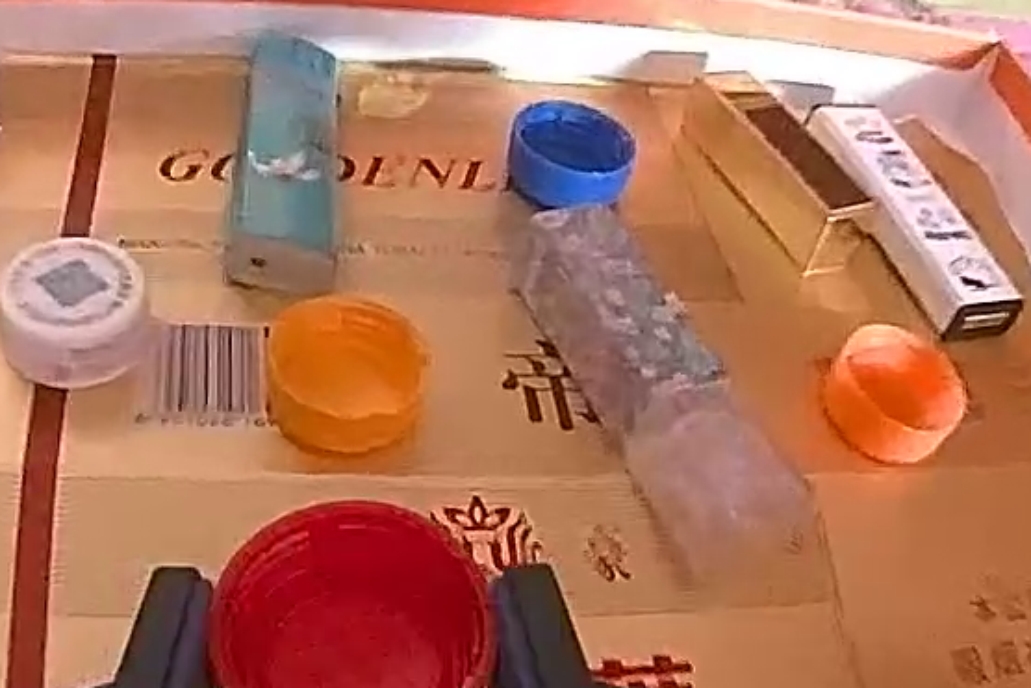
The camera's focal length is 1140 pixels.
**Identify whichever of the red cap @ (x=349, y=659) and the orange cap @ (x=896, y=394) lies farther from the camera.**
the orange cap

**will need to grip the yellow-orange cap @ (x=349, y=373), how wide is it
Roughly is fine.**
3 centimeters

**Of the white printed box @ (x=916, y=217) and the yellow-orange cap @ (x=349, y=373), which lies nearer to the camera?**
the yellow-orange cap

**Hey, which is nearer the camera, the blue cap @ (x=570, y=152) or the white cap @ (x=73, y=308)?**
the white cap

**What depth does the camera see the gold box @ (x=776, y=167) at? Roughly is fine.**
26 centimeters

